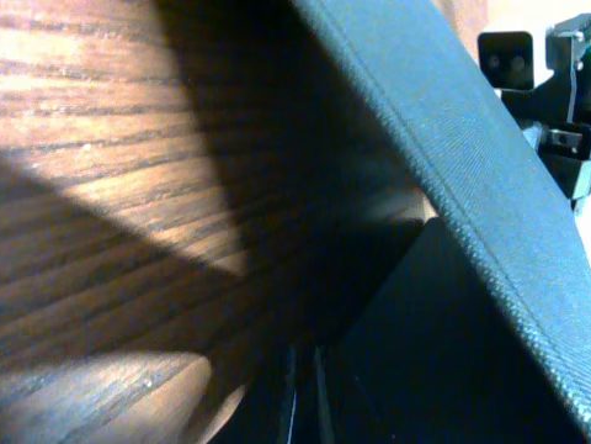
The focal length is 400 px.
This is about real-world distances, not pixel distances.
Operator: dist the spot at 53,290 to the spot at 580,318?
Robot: approx. 108 mm
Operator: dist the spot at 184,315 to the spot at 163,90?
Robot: approx. 48 mm
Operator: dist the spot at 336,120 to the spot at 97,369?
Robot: approx. 121 mm
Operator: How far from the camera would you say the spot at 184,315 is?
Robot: approx. 87 mm
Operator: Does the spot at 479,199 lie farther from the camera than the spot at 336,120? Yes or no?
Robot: no
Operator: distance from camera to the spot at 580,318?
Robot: approx. 89 mm
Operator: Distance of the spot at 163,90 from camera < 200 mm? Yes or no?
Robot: yes
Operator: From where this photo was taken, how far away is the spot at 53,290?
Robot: approx. 66 mm
